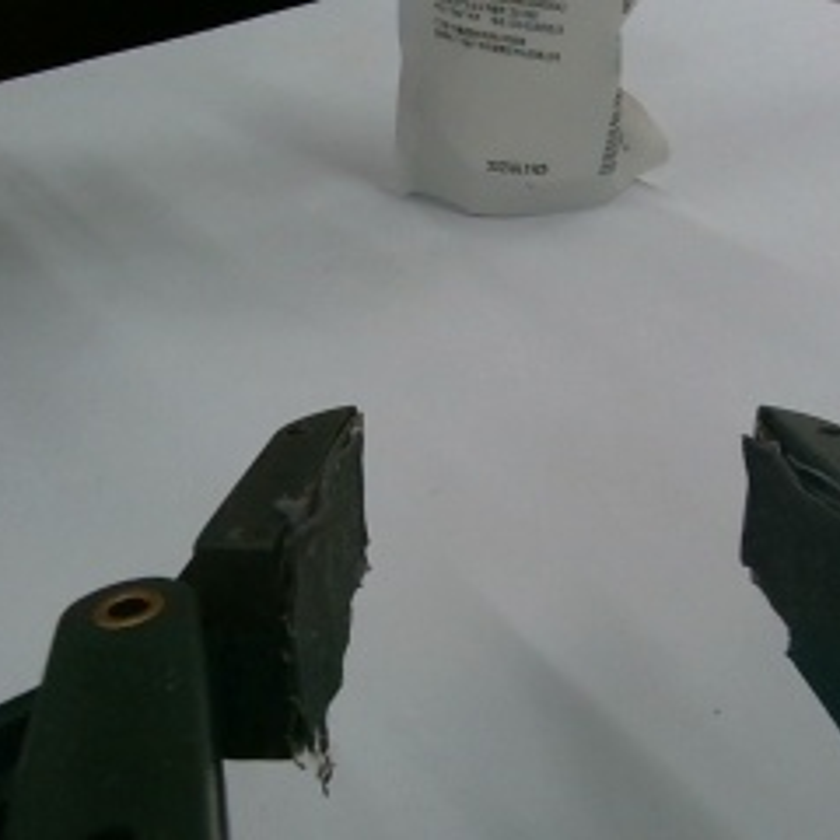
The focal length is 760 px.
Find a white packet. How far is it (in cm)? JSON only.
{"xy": [526, 138], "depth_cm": 24.1}
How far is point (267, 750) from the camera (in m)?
0.074
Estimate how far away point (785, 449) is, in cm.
9.0
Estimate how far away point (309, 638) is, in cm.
7.6
